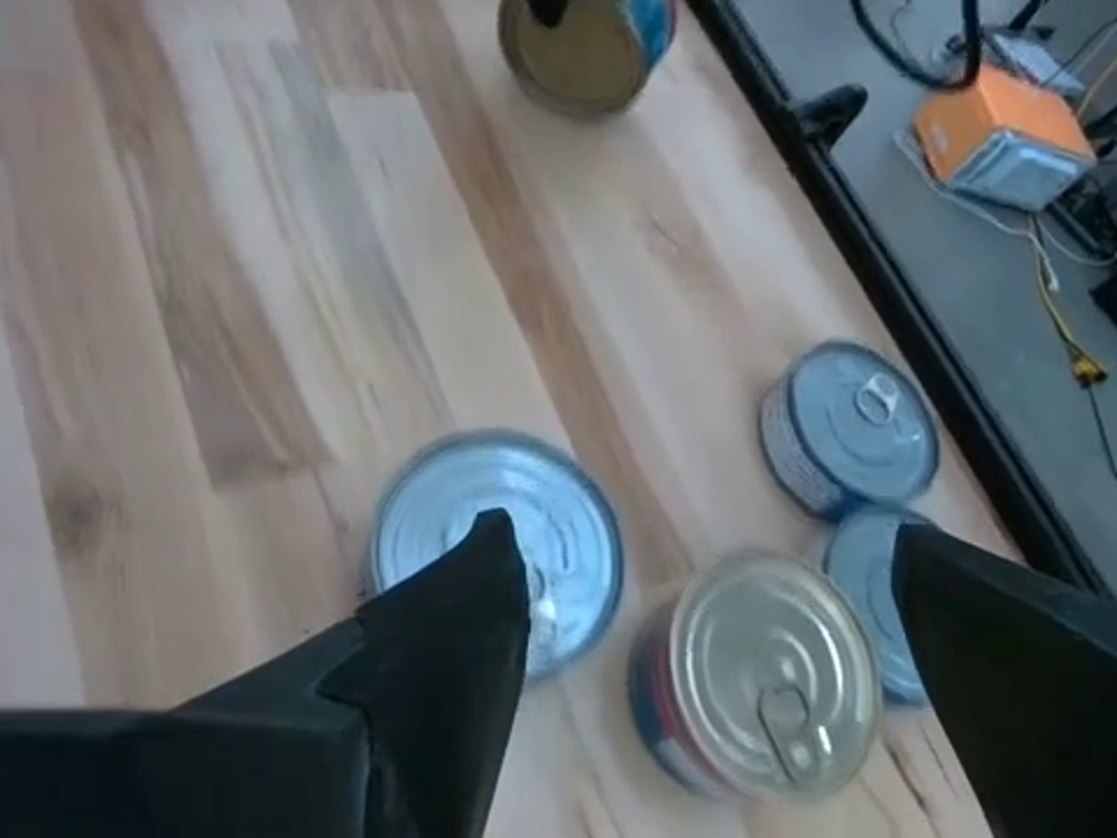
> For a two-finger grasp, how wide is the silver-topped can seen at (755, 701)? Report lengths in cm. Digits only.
8.9
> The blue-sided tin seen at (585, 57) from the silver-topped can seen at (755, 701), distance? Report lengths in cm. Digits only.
32.1
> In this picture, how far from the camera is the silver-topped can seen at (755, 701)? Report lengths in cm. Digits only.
25.4
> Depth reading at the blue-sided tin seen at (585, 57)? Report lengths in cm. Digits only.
38.8
